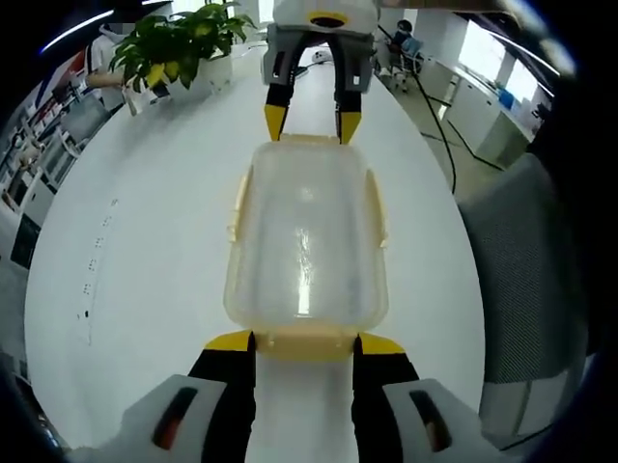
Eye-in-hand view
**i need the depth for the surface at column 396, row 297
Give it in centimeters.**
Approx. 20.1 centimeters.

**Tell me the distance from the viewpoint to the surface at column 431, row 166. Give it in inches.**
Approx. 11.9 inches.

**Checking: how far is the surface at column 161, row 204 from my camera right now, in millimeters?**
Approx. 251 millimeters.

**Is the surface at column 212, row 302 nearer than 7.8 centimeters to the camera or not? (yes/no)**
No.

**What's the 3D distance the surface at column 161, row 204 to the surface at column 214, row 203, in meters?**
Approx. 0.097 meters.

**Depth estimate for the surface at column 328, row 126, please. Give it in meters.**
Approx. 0.337 meters.

